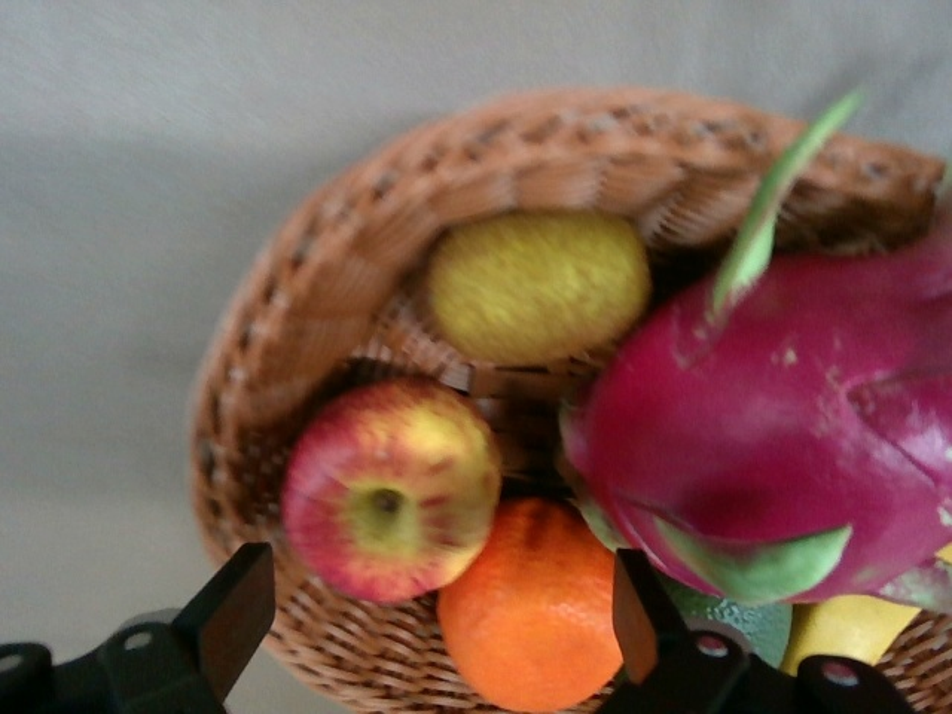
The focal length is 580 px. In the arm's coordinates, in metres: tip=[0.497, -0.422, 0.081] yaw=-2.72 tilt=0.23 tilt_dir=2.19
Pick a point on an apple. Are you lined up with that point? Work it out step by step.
Apple: at (394, 472)
Going straight down, the gripper lands at: (445, 554)
Offset right in the picture ≈ -0.014 m
Offset up in the picture ≈ 0.027 m
Picture right, in the arm's axes = (cos(yaw), sin(yaw)) = (cos(-2.72), sin(-2.72)) = (-0.912, -0.409)
Picture up, in the arm's axes = (-sin(yaw), cos(yaw)) = (0.409, -0.912)
Move = offset right × picture right + offset up × picture up = -0.014 × (-0.912, -0.409) + 0.027 × (0.409, -0.912) = (0.024, -0.019) m
Goal = tip + move = (0.497, -0.422) + (0.024, -0.019) = (0.521, -0.441) m
Distance to move = √(0.024² + (-0.019)²) = 0.031 m
Lined up (within 0.02 m)? 0.031 ≥ 0.02, so no
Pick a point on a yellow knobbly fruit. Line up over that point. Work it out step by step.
Yellow knobbly fruit: at (530, 289)
Going straight down, the gripper lands at: (445, 554)
Offset right in the picture ≈ 0.025 m
Offset up in the picture ≈ 0.080 m
Picture right, in the arm's axes = (cos(yaw), sin(yaw)) = (cos(-2.72), sin(-2.72)) = (-0.912, -0.409)
Picture up, in the arm's axes = (-sin(yaw), cos(yaw)) = (0.409, -0.912)
Move = offset right × picture right + offset up × picture up = 0.025 × (-0.912, -0.409) + 0.080 × (0.409, -0.912) = (0.010, -0.083) m
Goal = tip + move = (0.497, -0.422) + (0.010, -0.083) = (0.507, -0.505) m
Distance to move = √(0.010² + (-0.083)²) = 0.084 m
Already lined up (within 0.02 m)? 0.084 ≥ 0.02, so no
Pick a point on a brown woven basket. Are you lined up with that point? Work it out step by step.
Brown woven basket: at (325, 316)
Going straight down, the gripper lands at: (445, 554)
Offset right in the picture ≈ -0.036 m
Offset up in the picture ≈ 0.070 m
Picture right, in the arm's axes = (cos(yaw), sin(yaw)) = (cos(-2.72), sin(-2.72)) = (-0.912, -0.409)
Picture up, in the arm's axes = (-sin(yaw), cos(yaw)) = (0.409, -0.912)
Move = offset right × picture right + offset up × picture up = -0.036 × (-0.912, -0.409) + 0.070 × (0.409, -0.912) = (0.061, -0.049) m
Goal = tip + move = (0.497, -0.422) + (0.061, -0.049) = (0.558, -0.471) m
Distance to move = √(0.061² + (-0.049)²) = 0.078 m
Lined up (within 0.02 m)? 0.078 ≥ 0.02, so no
